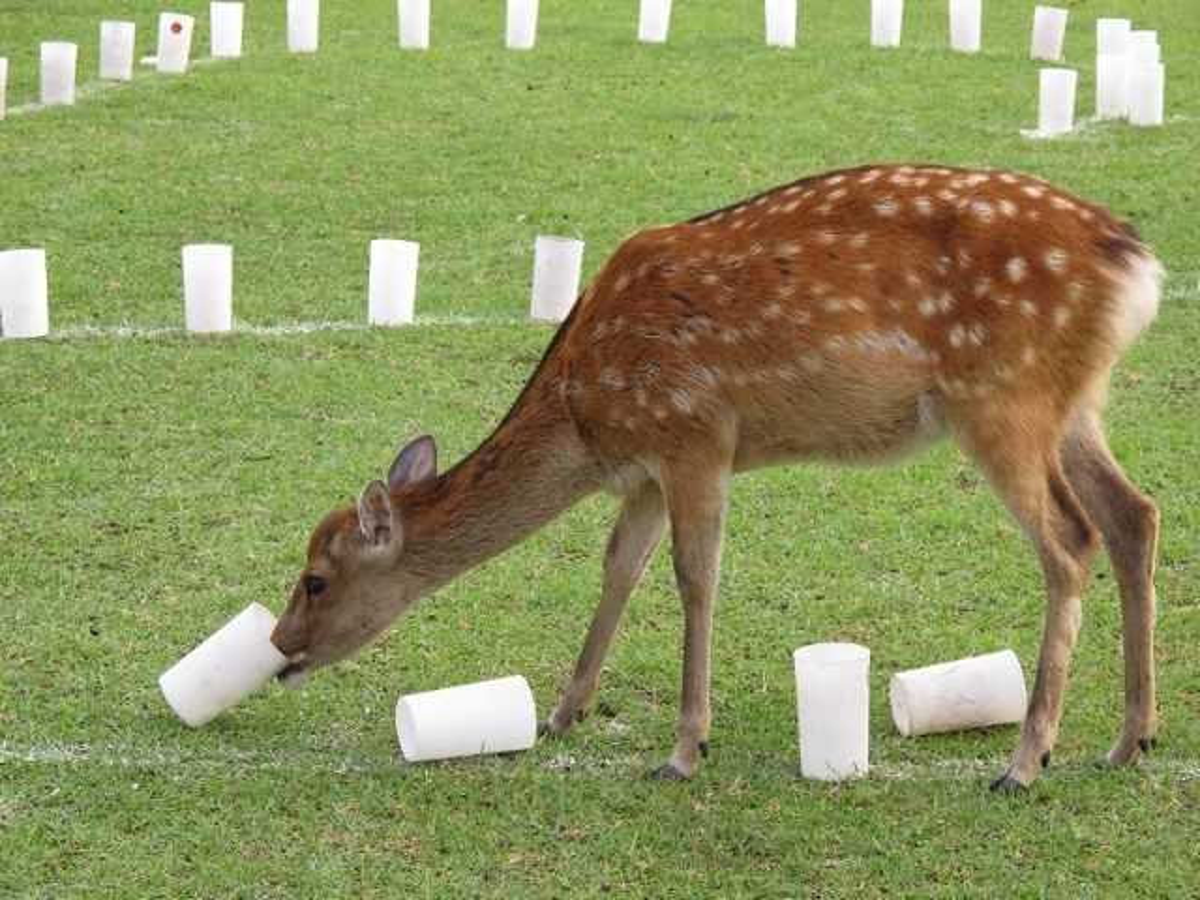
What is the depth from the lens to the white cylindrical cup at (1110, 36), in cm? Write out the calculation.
Opposite edges: (1113, 18), (1113, 53)
True size across the line of sight ≈ 25.5 cm
Apparent size = 53 - 18 = 35 px
Focal length ≈ 2200 px
Distance from the camera = focal length · true size / apparent size = 2200 · 25.5 / 35 = 1602.9 cm
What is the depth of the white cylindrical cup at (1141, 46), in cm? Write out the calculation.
Opposite edges: (1126, 47), (1160, 47)
True size across the line of sight ≈ 23.8 cm
Apparent size = 1160 - 1126 = 34 px
Distance from the camera = focal length · true size / apparent size = 2200 · 23.8 / 34 = 1540.0 cm
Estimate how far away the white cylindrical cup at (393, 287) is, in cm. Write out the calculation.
Opposite edges: (394, 239), (391, 325)
True size across the line of sight ≈ 40.2 cm
Apparent size = √((394 - 391)² + (325 - 239)²) = 86 px
Distance from the camera = focal length · true size / apparent size = 2200 · 40.2 / 86 = 1028.4 cm
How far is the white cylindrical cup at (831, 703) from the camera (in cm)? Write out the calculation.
Opposite edges: (831, 642), (831, 781)
True size across the line of sight ≈ 37.2 cm
Apparent size = 781 - 642 = 139 px
Distance from the camera = focal length · true size / apparent size = 2200 · 37.2 / 139 = 588.8 cm
